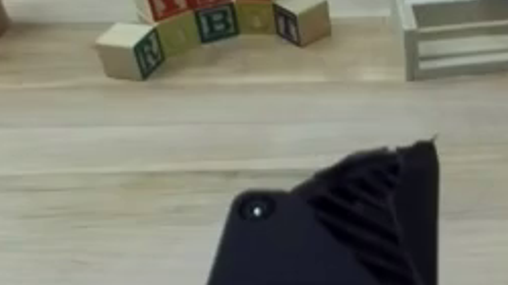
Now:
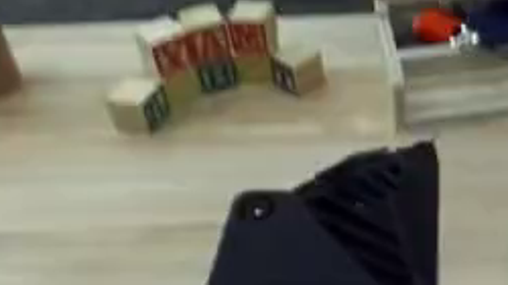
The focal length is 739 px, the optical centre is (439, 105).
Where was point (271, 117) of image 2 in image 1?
[272, 65]
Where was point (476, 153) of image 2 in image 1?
[493, 104]
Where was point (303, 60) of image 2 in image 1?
[308, 7]
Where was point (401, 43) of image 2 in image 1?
out of view
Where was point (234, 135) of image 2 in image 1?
[232, 83]
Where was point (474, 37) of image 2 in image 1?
out of view
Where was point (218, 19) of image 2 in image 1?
out of view
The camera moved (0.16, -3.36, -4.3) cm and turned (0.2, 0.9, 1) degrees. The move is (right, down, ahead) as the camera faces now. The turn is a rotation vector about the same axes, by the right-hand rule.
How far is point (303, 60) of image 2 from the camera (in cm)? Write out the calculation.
Same point in image 1: (308, 7)
Lens distortion: small
Without the rotation = (308, 7) rotated by (-0.2, -0.9, -1) degrees = (294, 12)
Disparity in y = 12 - 60 = -48 px
Pixels from centre = 12 - 105 = -93 px
Depth = (focal length * move down - pixels from centre * move ahead) / disparity = (739 * (-3.36) - (-93) * (-4.3)) / (-48) = (-2483.04 - 399.9) / (-48) = -2882.94 / (-48) = 60.1 cm
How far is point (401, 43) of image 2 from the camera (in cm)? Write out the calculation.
Same point in image 1: out of view, so can't triangulate
Estimated depth ~ 60.3 cm
